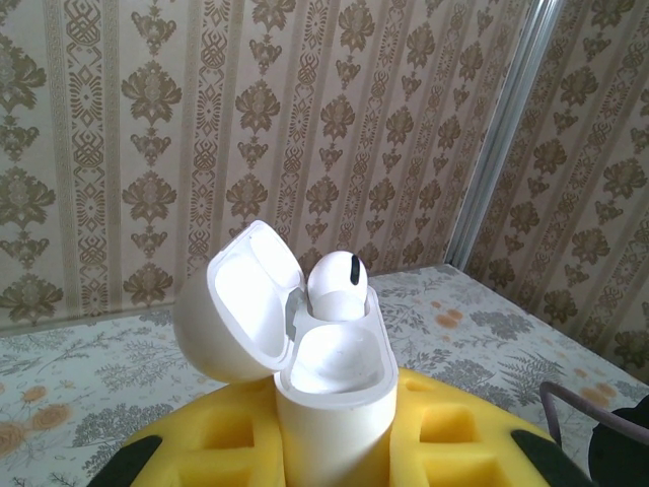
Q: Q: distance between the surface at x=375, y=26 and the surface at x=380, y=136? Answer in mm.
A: I get 176 millimeters.
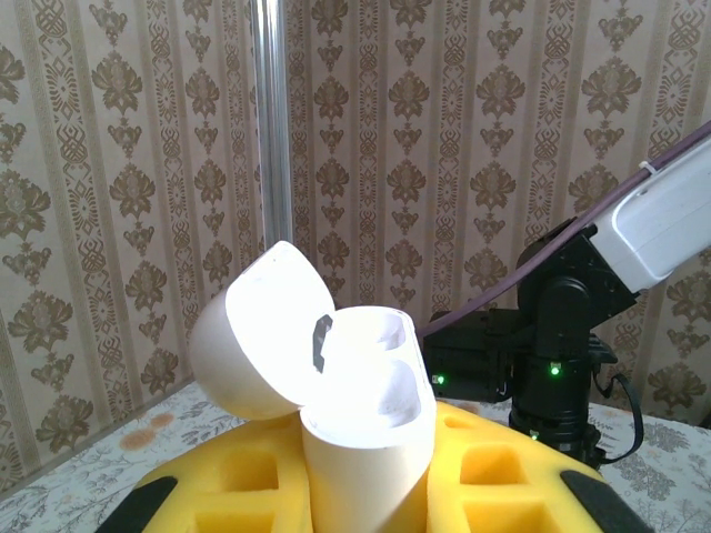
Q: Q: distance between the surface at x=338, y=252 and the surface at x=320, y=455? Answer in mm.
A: I get 756 millimeters.
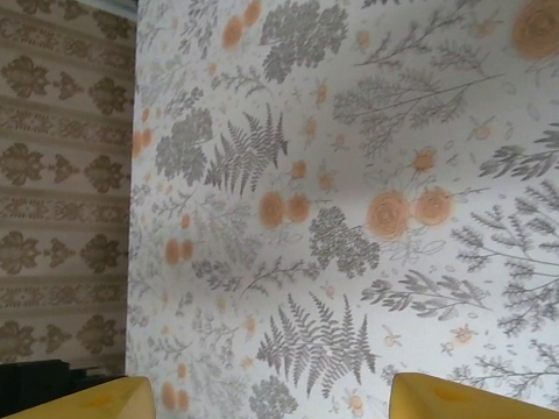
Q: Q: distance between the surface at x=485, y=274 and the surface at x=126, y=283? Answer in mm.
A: I get 662 millimeters.
